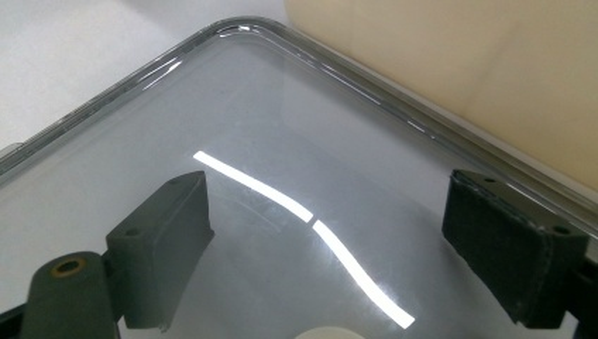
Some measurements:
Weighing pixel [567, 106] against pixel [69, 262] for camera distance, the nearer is pixel [69, 262].
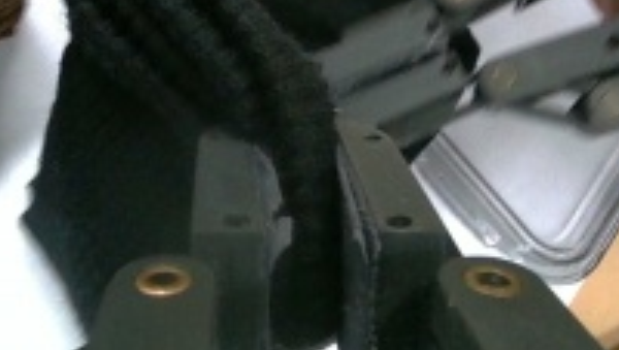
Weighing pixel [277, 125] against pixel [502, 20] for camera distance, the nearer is pixel [277, 125].
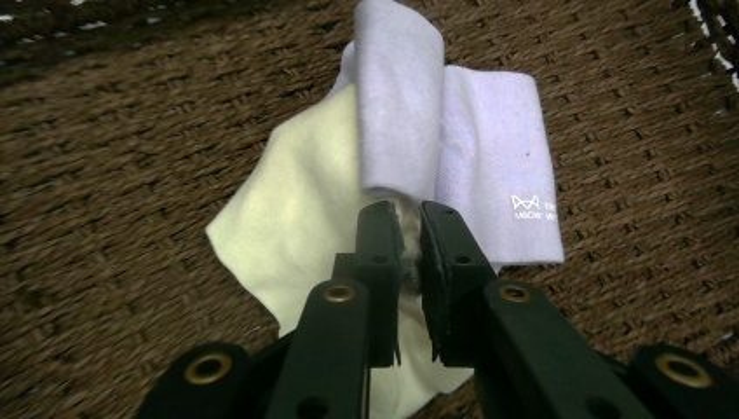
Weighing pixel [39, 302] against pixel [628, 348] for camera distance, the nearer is pixel [39, 302].
